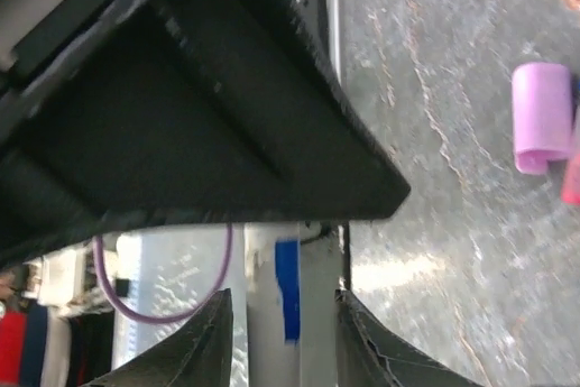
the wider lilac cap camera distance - 201 mm
